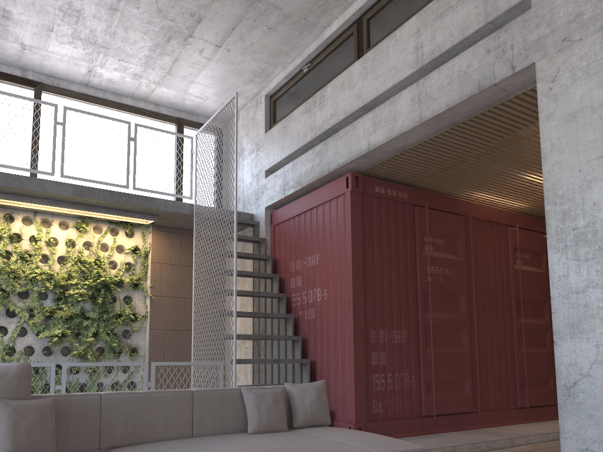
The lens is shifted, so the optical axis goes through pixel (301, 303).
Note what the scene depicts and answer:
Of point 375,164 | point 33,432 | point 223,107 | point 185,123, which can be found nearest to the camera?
point 33,432

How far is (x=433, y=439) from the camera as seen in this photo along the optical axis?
19.4ft

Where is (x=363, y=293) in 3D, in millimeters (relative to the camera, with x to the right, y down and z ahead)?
(720, -113, 5983)

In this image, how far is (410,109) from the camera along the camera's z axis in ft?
16.7

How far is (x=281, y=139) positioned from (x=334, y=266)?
2235 millimetres

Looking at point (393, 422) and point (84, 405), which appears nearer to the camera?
point (84, 405)

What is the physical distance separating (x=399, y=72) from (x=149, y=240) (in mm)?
4457

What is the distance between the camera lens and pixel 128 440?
3377 millimetres

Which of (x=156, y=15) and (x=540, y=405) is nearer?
(x=156, y=15)

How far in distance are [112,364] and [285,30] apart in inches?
179

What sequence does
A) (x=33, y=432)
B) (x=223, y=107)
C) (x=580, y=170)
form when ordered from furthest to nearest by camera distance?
(x=223, y=107), (x=580, y=170), (x=33, y=432)

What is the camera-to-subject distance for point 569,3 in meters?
3.74

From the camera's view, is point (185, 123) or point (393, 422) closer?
point (393, 422)

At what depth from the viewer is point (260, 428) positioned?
3.71 metres

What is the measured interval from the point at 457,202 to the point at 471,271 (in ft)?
3.13

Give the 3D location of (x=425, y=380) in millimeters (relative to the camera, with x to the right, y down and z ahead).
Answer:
(1517, 939, 6319)

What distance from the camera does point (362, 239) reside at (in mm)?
6059

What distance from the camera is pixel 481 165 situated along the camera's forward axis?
6.04m

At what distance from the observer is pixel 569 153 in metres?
3.68

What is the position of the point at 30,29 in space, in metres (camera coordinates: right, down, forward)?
(-3.36, -3.40, 6.41)

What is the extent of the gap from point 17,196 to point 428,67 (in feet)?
16.5

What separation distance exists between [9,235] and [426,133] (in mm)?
5508

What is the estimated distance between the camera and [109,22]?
629 cm
